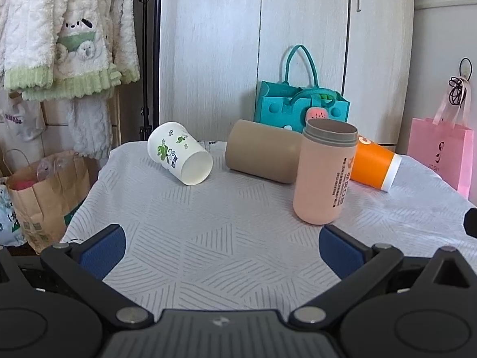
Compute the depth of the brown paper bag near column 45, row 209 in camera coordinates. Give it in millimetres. 891 mm
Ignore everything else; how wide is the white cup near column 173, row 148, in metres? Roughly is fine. 0.05 m
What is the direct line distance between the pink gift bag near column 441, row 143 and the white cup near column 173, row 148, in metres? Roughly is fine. 0.96 m
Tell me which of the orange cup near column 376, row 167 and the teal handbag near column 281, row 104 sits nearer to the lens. the orange cup
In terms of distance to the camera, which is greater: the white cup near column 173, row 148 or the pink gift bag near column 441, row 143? the pink gift bag
